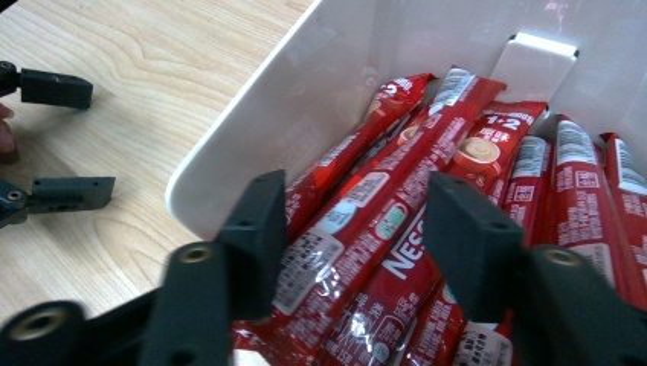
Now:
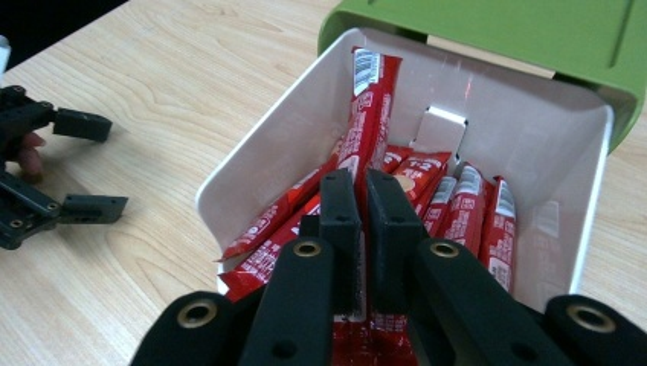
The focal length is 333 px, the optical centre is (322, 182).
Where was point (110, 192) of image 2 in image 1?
[97, 171]
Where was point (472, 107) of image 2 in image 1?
[593, 27]
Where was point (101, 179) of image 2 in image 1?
[86, 154]
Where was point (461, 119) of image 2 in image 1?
[569, 49]
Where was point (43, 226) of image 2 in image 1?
[7, 220]
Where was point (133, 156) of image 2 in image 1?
[121, 125]
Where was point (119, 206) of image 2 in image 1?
[105, 188]
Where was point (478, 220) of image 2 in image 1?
[607, 205]
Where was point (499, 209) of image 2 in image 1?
[625, 184]
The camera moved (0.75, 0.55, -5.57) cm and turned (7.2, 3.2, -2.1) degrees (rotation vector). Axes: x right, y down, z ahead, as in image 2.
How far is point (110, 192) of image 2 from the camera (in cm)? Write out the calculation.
In image 1: (97, 171)
Lens distortion: small
Without the rotation = (97, 171) rotated by (-7.2, -3.2, 2.1) degrees = (68, 204)
Parallax in x = 68 − 110 = -42 px
Pixels from centre = 68 − 322 = -254 px
Depth = (focal length × move right − pixels from centre × move ahead) ÷ parallax = (333 × 0.75 − (-254) × (-5.57)) ÷ (-42) = (249.75 − 1414.78) ÷ (-42) = -1165.03 ÷ (-42) = 27.7 cm
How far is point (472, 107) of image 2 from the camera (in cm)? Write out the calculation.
In image 1: (593, 27)
Lens distortion: small
Without the rotation = (593, 27) rotated by (-7.2, -3.2, 2.1) degrees = (556, 89)
Parallax in x = 556 − 472 = 84 px
Pixels from centre = 556 − 322 = 234 px
Depth = (focal length × move right − pixels from centre × move ahead) ÷ parallax = (333 × 0.75 − 234 × (-5.57)) ÷ 84 = (249.75 − (-1303.38)) ÷ 84 = 1553.13 ÷ 84 = 18.5 cm
